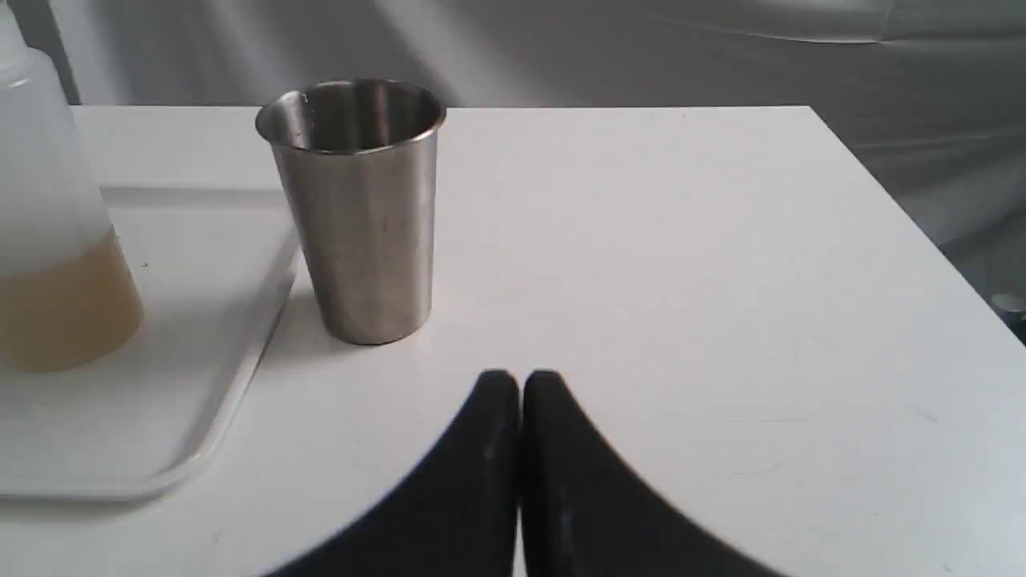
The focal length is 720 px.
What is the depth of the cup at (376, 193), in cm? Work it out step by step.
True size ≈ 13.6 cm
Edges: (337, 81), (422, 324)
Apparent size = sqrt((422 - 337)^2 + (324 - 81)^2) = 257 px
Depth = focal length * true size / apparent size = 720 * 13.6 / 257 = 38.1 cm
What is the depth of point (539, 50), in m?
0.892
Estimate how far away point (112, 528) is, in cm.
28.5
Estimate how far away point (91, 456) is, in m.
0.313
